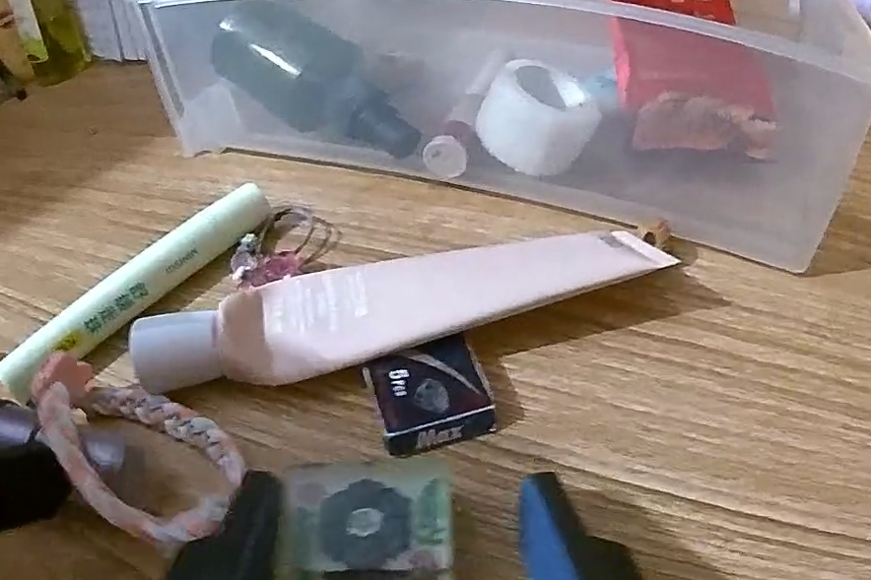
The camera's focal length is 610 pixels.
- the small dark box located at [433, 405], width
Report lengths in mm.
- Around 27 mm
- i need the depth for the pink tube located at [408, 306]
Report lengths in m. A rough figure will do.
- Around 0.15 m
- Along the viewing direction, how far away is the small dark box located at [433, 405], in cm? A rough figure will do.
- Around 14 cm
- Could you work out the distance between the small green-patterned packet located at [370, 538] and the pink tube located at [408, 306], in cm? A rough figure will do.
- Around 6 cm
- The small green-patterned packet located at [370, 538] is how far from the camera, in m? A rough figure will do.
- Around 0.11 m
